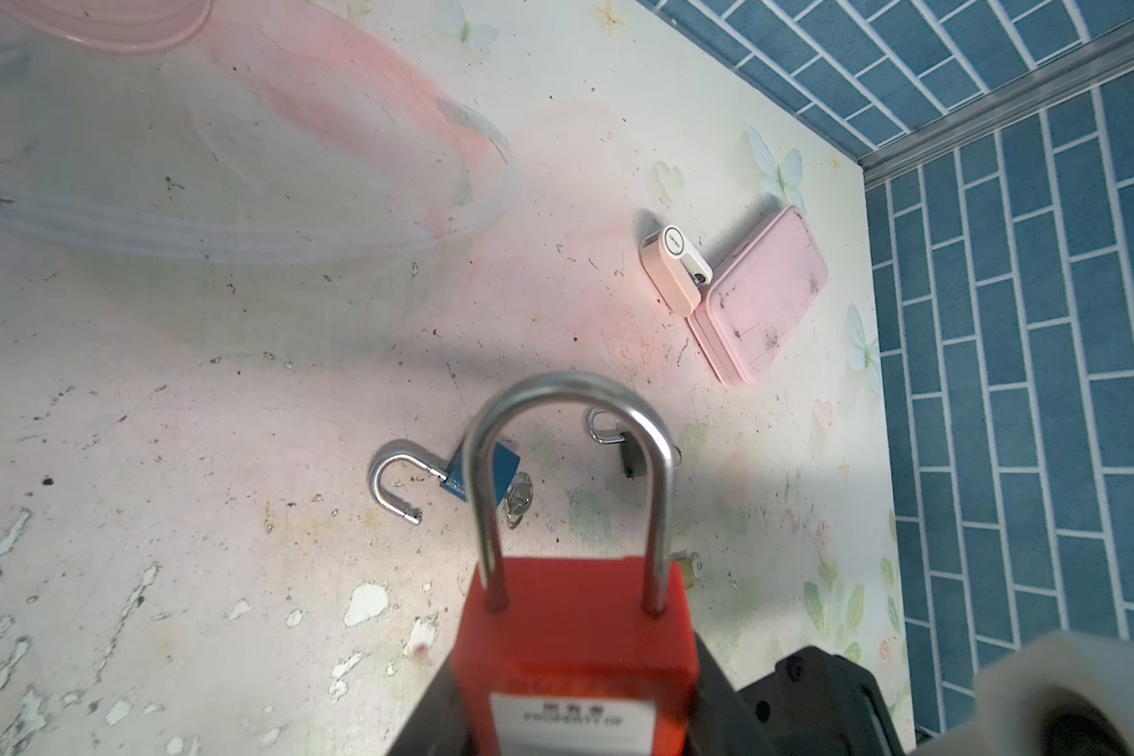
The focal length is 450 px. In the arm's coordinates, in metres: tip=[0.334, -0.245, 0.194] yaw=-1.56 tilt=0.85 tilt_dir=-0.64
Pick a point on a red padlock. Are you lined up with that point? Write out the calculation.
Red padlock: at (573, 640)
Spot straight below the gripper: (567, 652)
Gap right in the picture ≈ -0.013 m
Gap up in the picture ≈ 0.009 m
Picture right, in the arm's axes = (cos(yaw), sin(yaw)) = (cos(-1.56), sin(-1.56)) = (0.011, -1.000)
Picture up, in the arm's axes = (-sin(yaw), cos(yaw)) = (1.000, 0.011)
Move = gap right · picture right + gap up · picture up = -0.013 · (0.011, -1.000) + 0.009 · (1.000, 0.011) = (0.009, 0.013) m
New position = tip + move = (0.334, -0.245) + (0.009, 0.013) = (0.343, -0.232) m
Length of the move = √(0.009² + 0.013²) = 0.016 m
Lined up (within 0.02 m)? 0.016 < 0.02, so yes
